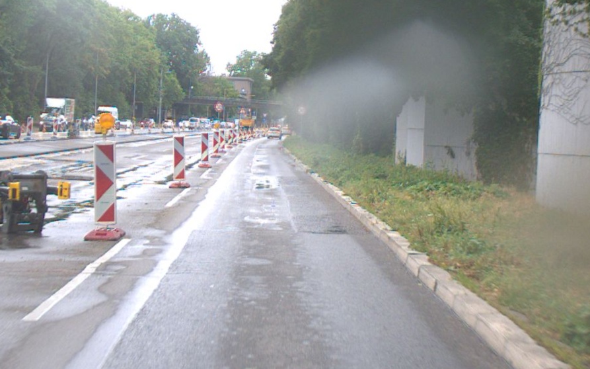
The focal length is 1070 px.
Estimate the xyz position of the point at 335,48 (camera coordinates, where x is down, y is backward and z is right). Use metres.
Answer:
(-6.73, -55.33, 2.11)

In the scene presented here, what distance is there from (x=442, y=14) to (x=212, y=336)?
23.5 metres

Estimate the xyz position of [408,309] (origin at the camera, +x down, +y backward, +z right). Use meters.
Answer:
(1.03, -9.29, 0.98)

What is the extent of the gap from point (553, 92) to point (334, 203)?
4.93 meters

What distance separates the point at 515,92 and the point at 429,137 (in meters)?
5.30

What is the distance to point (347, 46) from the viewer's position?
1831 inches

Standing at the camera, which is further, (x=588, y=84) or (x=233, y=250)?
(x=588, y=84)

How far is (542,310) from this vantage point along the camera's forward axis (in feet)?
27.2

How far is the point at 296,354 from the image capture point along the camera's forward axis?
7.44 m

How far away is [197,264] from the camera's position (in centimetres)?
1208

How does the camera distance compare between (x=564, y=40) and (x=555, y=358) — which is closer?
(x=555, y=358)

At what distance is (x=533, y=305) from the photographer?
8.71 metres

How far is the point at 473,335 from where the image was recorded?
827 centimetres

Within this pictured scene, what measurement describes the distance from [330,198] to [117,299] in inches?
577

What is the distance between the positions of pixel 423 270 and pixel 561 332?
12.7 feet

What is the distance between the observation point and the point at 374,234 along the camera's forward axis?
15.9m

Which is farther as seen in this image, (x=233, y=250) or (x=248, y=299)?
(x=233, y=250)

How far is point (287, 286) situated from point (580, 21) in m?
11.8

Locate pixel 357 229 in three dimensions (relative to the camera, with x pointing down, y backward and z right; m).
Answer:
(0.67, -16.63, 0.97)

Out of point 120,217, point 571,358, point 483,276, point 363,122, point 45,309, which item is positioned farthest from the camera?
point 363,122

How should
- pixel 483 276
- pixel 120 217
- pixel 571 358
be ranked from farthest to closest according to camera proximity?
pixel 120 217
pixel 483 276
pixel 571 358

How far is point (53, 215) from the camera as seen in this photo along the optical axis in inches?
685

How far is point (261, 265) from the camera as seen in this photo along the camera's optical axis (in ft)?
39.6
